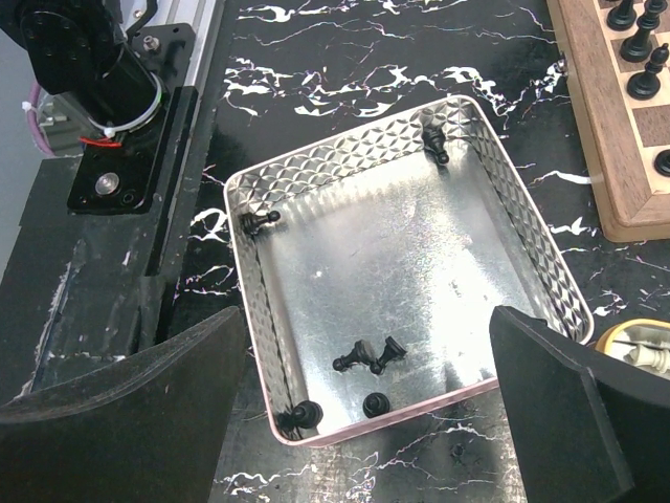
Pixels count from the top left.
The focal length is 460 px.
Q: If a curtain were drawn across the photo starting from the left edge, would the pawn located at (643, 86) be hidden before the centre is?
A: no
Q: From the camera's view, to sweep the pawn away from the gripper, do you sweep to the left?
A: no
